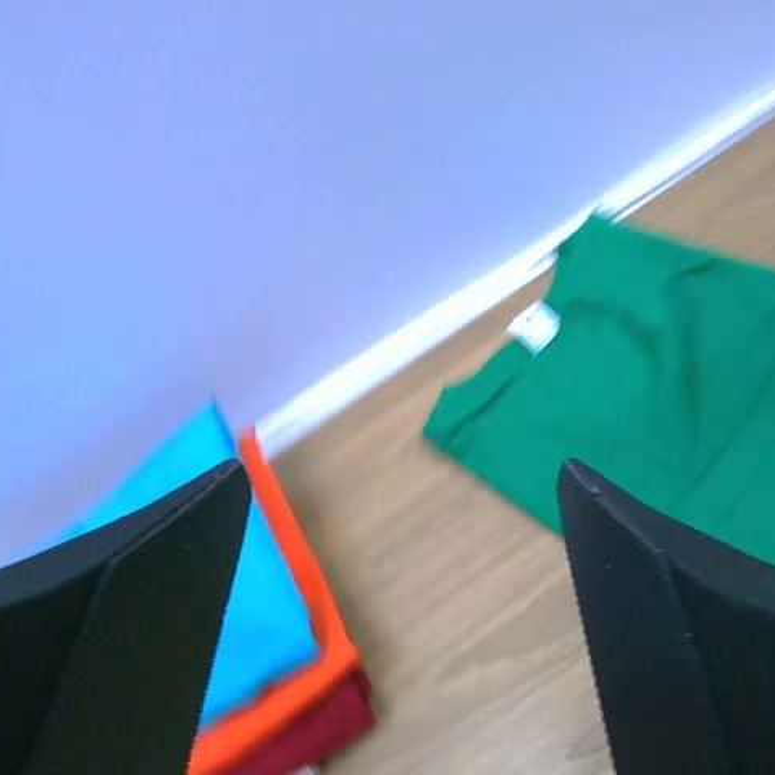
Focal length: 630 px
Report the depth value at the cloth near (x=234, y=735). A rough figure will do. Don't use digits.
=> thirty-six centimetres
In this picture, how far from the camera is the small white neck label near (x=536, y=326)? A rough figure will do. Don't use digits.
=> forty-nine centimetres
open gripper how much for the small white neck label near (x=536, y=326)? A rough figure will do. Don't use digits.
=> three centimetres
